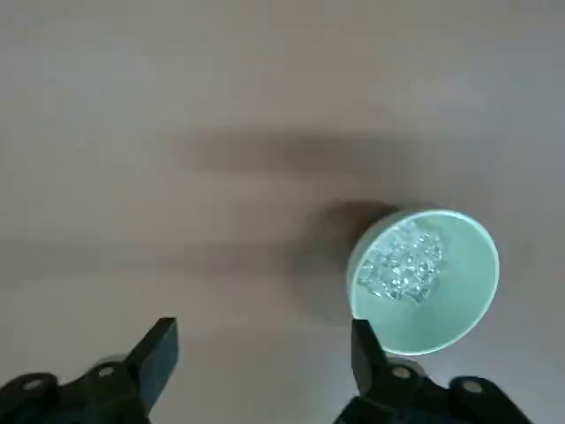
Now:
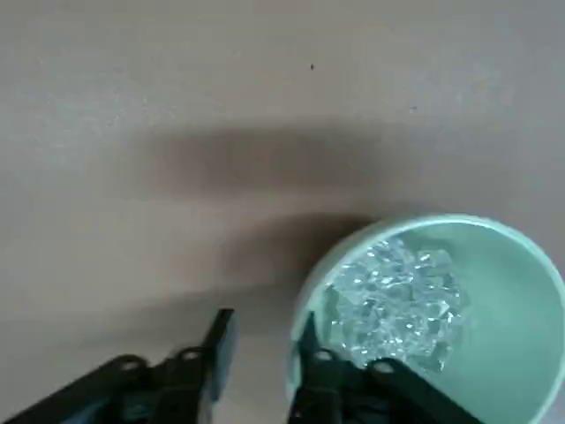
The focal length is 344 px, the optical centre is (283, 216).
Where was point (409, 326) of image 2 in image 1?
[410, 273]
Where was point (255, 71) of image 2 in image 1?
[343, 110]
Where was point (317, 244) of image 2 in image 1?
[360, 216]
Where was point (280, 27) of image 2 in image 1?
[361, 86]
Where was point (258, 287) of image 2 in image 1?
[321, 237]
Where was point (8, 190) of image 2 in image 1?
[194, 159]
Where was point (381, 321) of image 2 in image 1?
[395, 270]
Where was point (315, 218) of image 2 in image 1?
[362, 200]
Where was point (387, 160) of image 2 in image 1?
[410, 171]
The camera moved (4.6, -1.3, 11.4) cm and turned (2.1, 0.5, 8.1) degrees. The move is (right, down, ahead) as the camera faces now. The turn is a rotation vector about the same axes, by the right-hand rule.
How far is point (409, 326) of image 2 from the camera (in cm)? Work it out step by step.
Match in image 1: (410, 273)
Lens distortion: small
Without the rotation = (410, 273) rotated by (-2.1, -0.5, -8.1) degrees = (415, 267)
Shift in y = 267 − 326 = -59 px
Pixels from centre = 267 − 216 = 51 px
Depth = (focal length × move down − pixels from centre × move ahead) / shift = (344 × (-1.3) − 51 × 11.4) / (-59) = (-447.2 − 581.4) / (-59) = -1028.6 / (-59) = 17.4 cm
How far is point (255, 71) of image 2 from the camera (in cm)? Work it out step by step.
Match in image 1: (343, 110)
Lens distortion: small
Without the rotation = (343, 110) rotated by (-2.1, -0.5, -8.1) degrees = (325, 117)
Shift in x = 325 − 255 = 70 px
Pixels from centre = 325 − 283 = 42 px
Depth = (focal length × move right − pixels from centre × move ahead) / shift = (344 × 4.6 − 42 × 11.4) / 70 = (1582.4 − 478.8) / 70 = 1103.6 / 70 = 15.8 cm
